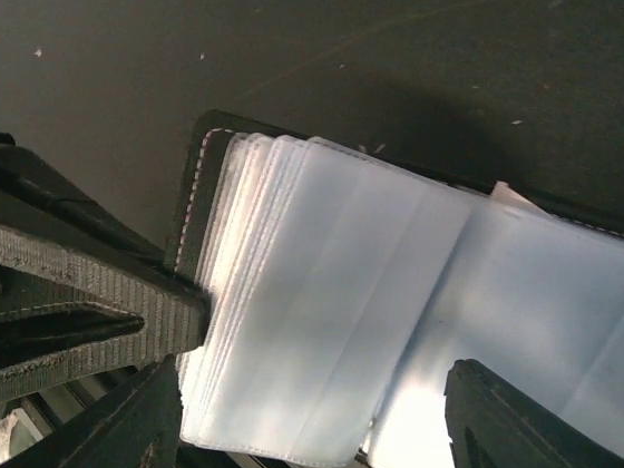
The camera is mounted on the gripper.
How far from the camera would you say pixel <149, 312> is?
about 0.114 metres
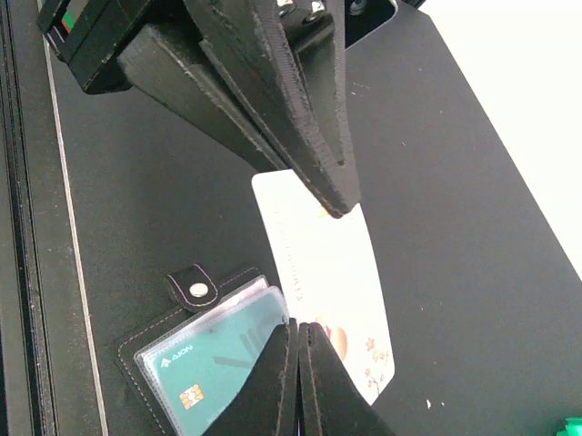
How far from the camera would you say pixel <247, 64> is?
about 0.089 metres
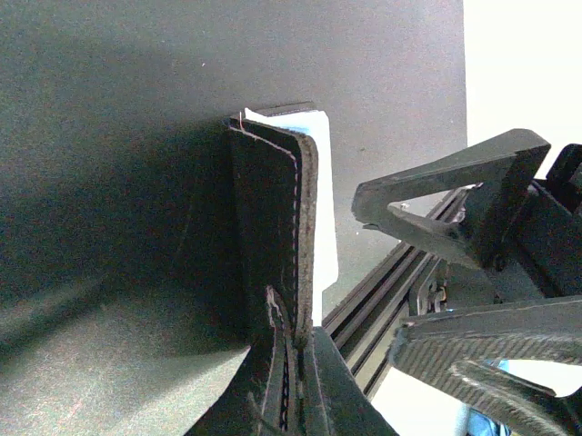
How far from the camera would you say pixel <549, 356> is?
about 0.082 metres
